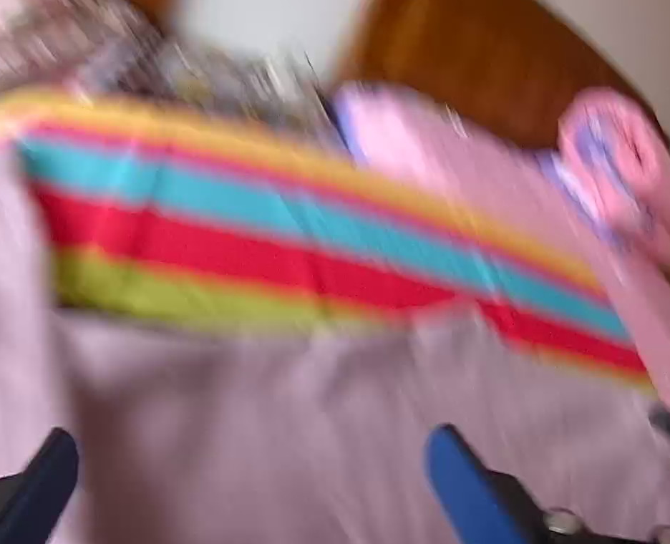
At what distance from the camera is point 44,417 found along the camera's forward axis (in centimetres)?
15.0

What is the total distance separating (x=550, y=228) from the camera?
1.118 m

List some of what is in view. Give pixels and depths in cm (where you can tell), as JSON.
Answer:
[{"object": "pink roll", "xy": [630, 177]}, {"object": "striped blanket", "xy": [293, 241], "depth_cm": 35.9}, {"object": "headboard", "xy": [472, 48], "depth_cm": 134.5}, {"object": "pants", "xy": [258, 484], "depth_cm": 18.8}]

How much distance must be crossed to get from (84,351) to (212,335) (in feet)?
0.246

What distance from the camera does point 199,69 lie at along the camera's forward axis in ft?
3.711

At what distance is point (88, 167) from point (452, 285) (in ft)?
1.130

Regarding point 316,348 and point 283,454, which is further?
point 316,348

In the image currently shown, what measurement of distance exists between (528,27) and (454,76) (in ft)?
1.304

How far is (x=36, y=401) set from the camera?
152mm

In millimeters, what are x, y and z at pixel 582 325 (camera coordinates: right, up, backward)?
(331, -61, -517)

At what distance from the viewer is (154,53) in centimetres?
109.2

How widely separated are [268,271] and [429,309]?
145 millimetres

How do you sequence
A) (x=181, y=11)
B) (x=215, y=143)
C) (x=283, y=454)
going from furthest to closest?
1. (x=181, y=11)
2. (x=215, y=143)
3. (x=283, y=454)

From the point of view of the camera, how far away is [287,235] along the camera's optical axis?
1.181ft

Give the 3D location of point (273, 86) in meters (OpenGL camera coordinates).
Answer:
(-0.163, 0.552, -1.227)

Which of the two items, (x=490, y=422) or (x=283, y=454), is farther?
(x=490, y=422)

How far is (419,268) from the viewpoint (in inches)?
16.28

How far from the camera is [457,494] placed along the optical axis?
9.3 centimetres
